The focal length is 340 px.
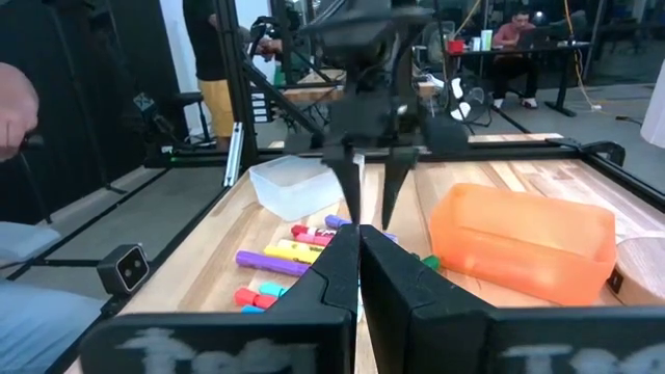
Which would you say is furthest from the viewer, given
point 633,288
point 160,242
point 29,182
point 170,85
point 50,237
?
point 170,85

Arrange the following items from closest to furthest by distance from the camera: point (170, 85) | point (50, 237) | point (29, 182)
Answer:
point (50, 237), point (29, 182), point (170, 85)

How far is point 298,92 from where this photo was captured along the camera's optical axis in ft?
6.06

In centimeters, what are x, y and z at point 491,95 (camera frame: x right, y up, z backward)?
(191.9, 107.9, -402.0)

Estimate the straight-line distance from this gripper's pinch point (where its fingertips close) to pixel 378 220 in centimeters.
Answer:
43.5

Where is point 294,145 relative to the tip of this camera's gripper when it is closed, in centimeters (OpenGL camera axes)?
(-5.0, 6.0, -25.2)

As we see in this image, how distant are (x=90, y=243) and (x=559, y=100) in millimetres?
4821

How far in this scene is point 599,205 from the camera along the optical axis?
532 millimetres

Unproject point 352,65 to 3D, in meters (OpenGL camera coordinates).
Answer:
(0.019, 0.109, -0.307)

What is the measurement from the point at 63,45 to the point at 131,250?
297.9 centimetres

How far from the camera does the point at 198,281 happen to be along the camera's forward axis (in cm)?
42.9

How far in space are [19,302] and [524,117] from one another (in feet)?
14.19

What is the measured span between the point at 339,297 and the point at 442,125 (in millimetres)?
282

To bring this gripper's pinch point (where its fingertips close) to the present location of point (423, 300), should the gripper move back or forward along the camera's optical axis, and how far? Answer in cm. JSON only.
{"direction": "back", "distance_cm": 4.7}

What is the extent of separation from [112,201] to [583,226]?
315.4cm

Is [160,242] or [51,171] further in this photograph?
[51,171]

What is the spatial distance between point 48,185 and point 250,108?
2586 millimetres

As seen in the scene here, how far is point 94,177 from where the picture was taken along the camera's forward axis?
2.85 meters

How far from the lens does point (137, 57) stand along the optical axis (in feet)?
9.91

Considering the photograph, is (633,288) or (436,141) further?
(633,288)

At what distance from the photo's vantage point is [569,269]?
0.33 m

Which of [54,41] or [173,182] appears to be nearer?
[54,41]

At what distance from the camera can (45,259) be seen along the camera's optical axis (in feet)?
6.64

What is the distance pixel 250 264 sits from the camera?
441mm

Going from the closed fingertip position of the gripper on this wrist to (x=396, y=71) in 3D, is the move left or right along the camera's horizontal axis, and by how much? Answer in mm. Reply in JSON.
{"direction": "right", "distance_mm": 50}

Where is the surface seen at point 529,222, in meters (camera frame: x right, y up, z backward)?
(0.267, -0.051, -0.453)

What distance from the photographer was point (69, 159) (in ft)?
8.62
